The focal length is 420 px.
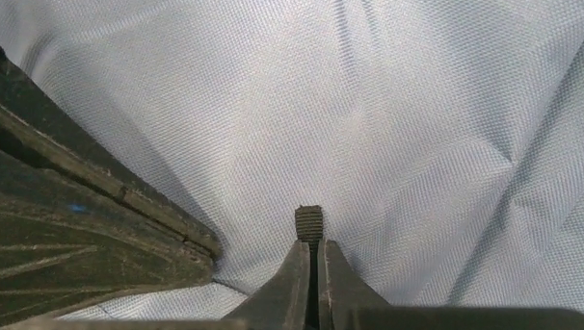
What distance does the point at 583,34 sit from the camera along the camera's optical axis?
121 mm

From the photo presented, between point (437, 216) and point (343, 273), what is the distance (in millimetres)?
47

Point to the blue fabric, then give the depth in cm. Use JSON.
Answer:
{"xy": [414, 103], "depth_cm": 13.2}

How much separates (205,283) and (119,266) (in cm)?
2.8

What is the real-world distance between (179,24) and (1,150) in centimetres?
7.2

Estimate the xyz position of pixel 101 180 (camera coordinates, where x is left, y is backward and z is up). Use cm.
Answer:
(5.0, -11.4, -0.4)

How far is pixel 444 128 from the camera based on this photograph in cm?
13.2

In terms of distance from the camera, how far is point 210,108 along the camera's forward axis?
0.144m

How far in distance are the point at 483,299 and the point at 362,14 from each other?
106 mm

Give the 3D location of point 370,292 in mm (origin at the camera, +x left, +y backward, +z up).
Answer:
(-18, -90, -29)

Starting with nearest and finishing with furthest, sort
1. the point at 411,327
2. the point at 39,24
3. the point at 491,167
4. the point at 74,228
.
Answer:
the point at 411,327 → the point at 74,228 → the point at 491,167 → the point at 39,24

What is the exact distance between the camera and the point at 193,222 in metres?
0.131

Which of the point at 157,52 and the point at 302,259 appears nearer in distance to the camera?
the point at 302,259

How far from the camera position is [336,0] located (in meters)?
0.135

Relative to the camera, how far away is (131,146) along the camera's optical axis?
0.151 m

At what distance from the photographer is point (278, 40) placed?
13.9 centimetres

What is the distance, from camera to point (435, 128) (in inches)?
5.21
